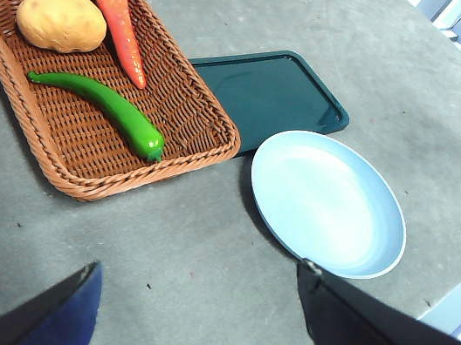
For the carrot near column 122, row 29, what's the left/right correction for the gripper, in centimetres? That's 8.8cm left.
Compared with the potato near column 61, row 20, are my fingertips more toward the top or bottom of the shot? The fingertips are nearer the bottom of the shot than the potato near column 61, row 20.
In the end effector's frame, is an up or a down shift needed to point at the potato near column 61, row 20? Go up.
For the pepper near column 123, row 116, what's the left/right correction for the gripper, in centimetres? That's 7.7cm left.
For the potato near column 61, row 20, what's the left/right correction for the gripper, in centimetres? That's 14.4cm left.
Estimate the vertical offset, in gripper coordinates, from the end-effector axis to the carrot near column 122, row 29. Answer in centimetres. Go 8.8cm up.
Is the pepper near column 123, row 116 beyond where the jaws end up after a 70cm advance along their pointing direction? no
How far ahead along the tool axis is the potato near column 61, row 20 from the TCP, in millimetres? About 333mm, forward only.
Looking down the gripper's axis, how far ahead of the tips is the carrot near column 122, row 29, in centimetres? That'd be 36.7cm.
